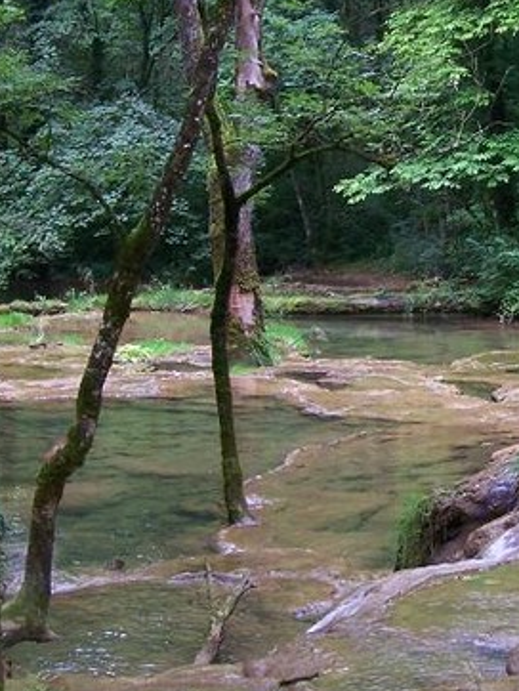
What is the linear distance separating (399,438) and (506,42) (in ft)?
65.3

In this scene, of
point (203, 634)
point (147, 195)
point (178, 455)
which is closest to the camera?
point (203, 634)

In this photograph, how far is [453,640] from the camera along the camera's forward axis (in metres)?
7.46

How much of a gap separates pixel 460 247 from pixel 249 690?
2702 centimetres

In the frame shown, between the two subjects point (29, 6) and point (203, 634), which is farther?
point (29, 6)

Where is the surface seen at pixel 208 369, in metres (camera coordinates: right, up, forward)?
(-0.90, -0.43, 22.08)

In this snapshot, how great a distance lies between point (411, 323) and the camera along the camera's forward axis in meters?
30.0

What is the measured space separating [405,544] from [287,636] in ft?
6.50

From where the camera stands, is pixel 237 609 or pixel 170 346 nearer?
pixel 237 609

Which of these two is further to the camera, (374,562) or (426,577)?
(374,562)

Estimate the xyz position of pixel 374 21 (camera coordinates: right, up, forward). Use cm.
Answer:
(428, 1198, 4437)

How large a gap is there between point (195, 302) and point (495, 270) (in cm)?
774

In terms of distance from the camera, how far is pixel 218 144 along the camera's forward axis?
1051 cm

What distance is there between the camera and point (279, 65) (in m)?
15.6

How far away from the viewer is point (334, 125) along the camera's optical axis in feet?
34.8

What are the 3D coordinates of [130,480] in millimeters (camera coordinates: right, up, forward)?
(-1448, -1528, 13888)

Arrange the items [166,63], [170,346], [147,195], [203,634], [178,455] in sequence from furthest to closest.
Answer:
1. [166,63]
2. [170,346]
3. [178,455]
4. [147,195]
5. [203,634]

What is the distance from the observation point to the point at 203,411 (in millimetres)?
17828

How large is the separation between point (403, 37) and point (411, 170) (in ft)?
53.2

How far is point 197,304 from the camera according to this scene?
99.8 feet

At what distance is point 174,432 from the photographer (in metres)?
16.4

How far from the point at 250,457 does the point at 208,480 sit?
99 centimetres

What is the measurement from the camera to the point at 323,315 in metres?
32.0
